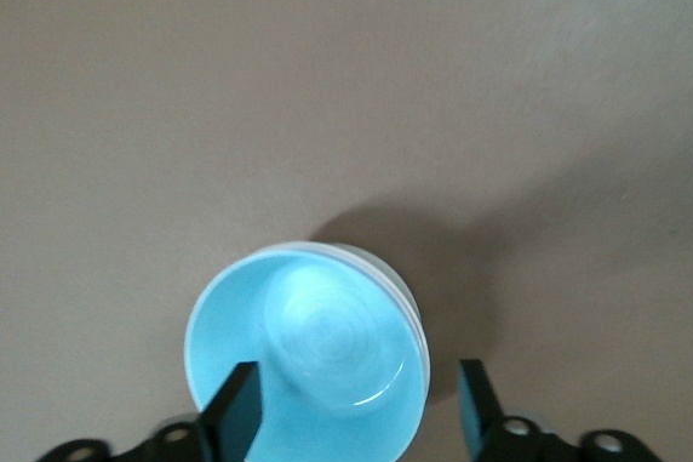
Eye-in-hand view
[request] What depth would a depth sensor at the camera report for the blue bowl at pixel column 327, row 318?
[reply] About 0.245 m
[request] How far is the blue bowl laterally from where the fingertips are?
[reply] 0.021 m to the left
